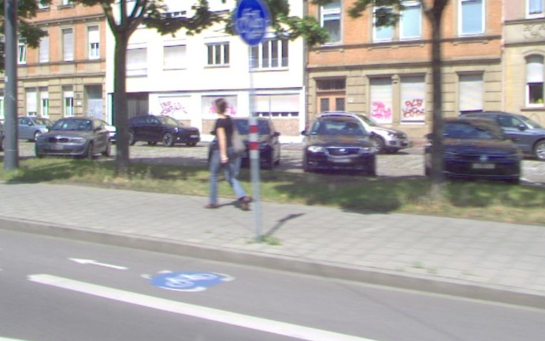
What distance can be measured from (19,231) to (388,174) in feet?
30.5

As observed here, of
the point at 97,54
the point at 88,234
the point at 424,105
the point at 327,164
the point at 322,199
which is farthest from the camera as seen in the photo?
the point at 97,54

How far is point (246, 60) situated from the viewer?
104ft

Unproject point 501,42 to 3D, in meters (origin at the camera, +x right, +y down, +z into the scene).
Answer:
(9.49, -5.08, 24.74)

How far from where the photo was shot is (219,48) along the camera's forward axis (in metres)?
35.0

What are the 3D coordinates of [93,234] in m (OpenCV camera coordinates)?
(-2.47, 0.83, 8.61)

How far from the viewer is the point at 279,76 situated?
30.6 metres

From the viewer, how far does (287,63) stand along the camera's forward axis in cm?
3491

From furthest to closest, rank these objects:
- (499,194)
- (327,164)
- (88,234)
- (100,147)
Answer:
(100,147)
(327,164)
(499,194)
(88,234)

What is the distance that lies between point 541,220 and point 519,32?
60.4 feet

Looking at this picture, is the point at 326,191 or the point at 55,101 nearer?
the point at 326,191

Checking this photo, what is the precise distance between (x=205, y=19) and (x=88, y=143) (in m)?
8.37

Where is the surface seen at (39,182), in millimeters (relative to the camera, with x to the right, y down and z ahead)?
(-5051, 228, 13483)

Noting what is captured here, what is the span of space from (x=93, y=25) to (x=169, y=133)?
1242cm

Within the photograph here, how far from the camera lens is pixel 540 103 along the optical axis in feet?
80.8

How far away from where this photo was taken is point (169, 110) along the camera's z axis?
3492 centimetres

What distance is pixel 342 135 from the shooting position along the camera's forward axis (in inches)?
577

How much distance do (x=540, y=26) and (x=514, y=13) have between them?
1163 millimetres

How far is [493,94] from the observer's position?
25121 millimetres

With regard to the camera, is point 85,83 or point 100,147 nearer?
point 100,147

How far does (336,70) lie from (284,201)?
19504mm

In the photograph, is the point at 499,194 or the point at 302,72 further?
the point at 302,72

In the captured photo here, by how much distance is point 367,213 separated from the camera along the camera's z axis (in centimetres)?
919
